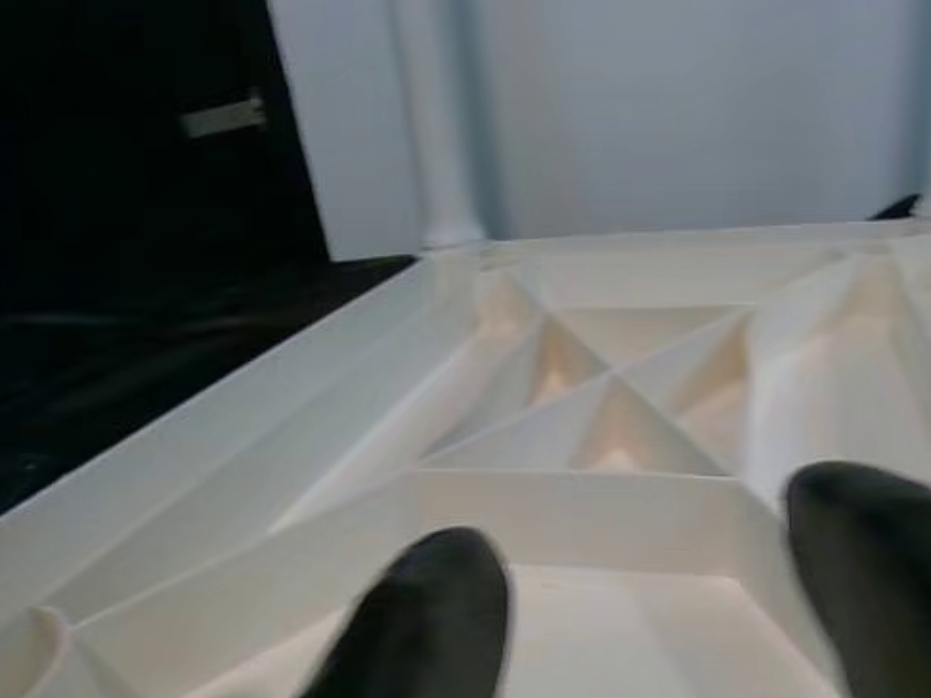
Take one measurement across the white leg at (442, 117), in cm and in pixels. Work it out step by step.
Real size ≈ 3.9 cm
Edges: (409, 122), (464, 115)
Apparent size = √((464 − 409)² + (122 − 115)²) = 55 px
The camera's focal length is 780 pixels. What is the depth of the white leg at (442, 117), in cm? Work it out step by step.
Distance from the camera = focal length × real size / apparent size = 780 × 3.9 / 55 = 55.3 cm
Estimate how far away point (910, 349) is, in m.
0.336
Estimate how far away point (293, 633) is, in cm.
23.5
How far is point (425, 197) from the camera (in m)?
0.553
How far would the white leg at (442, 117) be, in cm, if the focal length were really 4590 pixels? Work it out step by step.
Distance from the camera = focal length × real size / apparent size = 4590 × 3.9 / 55 = 325.5 cm
